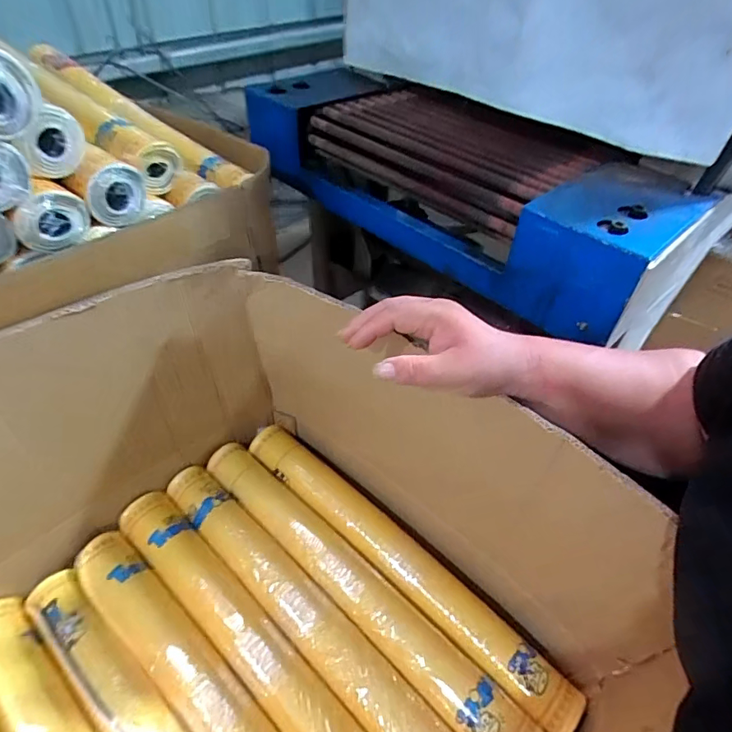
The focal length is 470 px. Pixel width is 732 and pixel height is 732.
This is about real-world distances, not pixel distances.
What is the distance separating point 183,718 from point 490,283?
567 mm

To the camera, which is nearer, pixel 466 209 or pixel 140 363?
pixel 140 363

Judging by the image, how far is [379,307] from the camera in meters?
0.38

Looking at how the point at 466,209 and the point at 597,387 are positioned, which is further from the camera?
the point at 466,209

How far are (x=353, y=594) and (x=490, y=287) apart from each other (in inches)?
15.55

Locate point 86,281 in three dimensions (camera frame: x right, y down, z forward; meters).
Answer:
(-0.278, -0.084, 0.467)

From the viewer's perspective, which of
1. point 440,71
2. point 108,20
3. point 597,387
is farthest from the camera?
point 108,20

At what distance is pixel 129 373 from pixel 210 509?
21.0cm

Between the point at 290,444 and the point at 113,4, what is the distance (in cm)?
130.6

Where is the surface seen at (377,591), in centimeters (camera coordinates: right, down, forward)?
(1.3, 25.8, 53.8)

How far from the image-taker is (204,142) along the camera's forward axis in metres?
0.64

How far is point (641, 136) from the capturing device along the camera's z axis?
1.760ft

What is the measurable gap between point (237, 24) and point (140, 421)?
5.361ft

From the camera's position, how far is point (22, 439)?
18.24 inches

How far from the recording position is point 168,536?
578mm

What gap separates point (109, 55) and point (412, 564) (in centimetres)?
150.0

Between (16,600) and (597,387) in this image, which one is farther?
(16,600)

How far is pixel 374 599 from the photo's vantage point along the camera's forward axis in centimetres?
53.2

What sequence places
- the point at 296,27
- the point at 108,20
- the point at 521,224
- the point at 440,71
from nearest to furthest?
the point at 521,224
the point at 440,71
the point at 108,20
the point at 296,27

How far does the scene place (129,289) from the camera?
45.8 cm

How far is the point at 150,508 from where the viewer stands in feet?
1.96

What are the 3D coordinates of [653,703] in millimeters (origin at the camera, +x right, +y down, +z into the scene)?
(219, 256, 358)

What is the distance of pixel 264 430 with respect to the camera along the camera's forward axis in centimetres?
68.0
